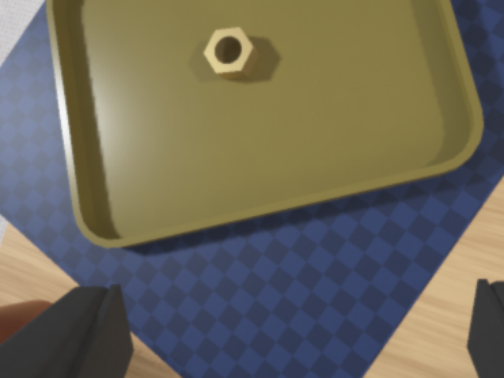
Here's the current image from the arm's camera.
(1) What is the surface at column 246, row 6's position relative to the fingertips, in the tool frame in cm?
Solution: Left by 3.6 cm, up by 0.4 cm, forward by 32.1 cm
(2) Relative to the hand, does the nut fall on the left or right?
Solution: Left
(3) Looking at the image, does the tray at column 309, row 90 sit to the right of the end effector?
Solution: Yes
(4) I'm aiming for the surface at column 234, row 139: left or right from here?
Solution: Left
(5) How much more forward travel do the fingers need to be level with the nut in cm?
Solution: Approximately 29.8 cm
